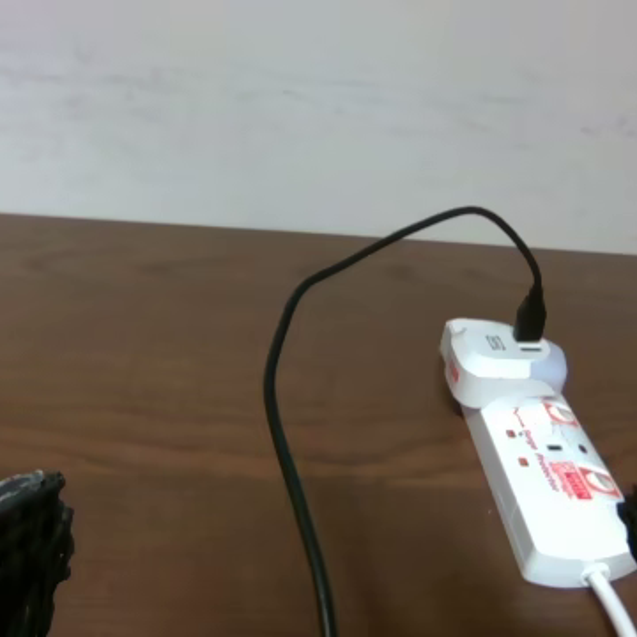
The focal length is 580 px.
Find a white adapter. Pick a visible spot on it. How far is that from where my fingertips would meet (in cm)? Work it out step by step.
Where the fingertips would meet: at (333, 526), depth ≈ 9.5 cm
White adapter: at (558, 494), depth ≈ 30.0 cm
Ahead = object depth - fingertip depth = 30.0 - 9.5 = 20.5 cm
Right of the fingertips ≈ 11.8 cm
Down from the fingertips ≈ 5.9 cm
Straight-line distance = sqrt(ahead^2 + right^2 + down^2) = sqrt(20.5^2 + 11.8^2 + 5.9^2) = 24.4 cm
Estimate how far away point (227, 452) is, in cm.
34.0
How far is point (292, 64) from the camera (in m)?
0.539
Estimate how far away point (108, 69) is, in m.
0.533
